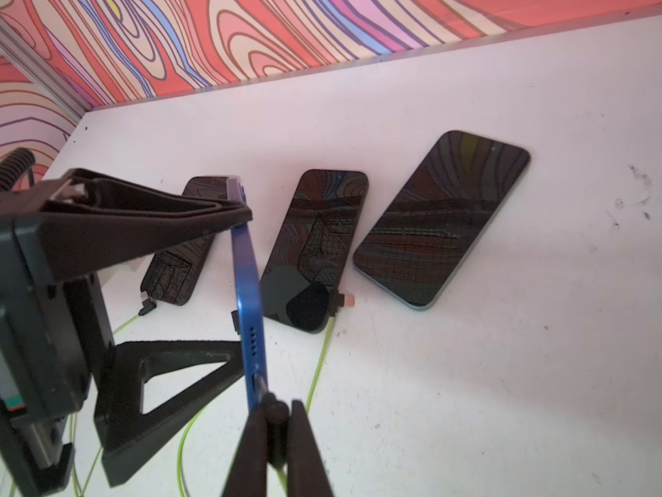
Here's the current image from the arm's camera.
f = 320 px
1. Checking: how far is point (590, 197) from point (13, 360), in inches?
13.4 in
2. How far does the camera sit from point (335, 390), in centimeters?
24.5 cm
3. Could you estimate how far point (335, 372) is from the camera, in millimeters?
250 mm
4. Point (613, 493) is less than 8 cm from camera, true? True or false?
False
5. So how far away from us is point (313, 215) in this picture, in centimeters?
31.1 cm
